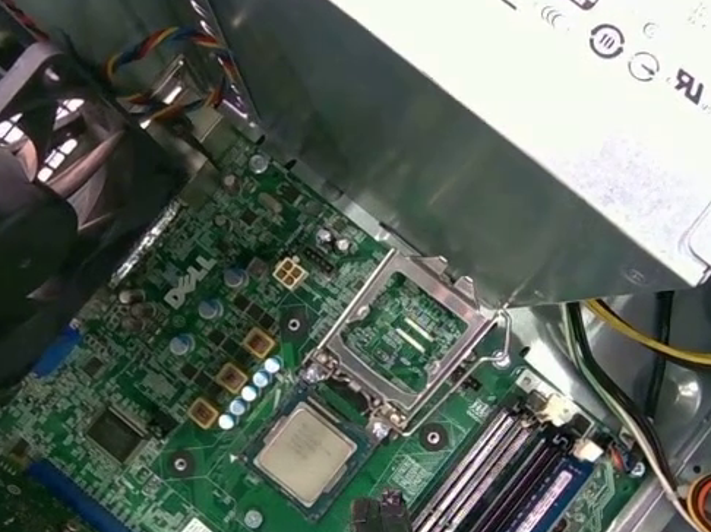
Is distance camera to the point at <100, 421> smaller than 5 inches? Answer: no
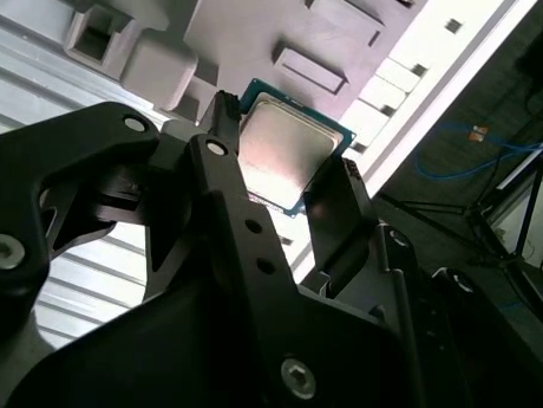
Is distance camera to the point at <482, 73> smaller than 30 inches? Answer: no
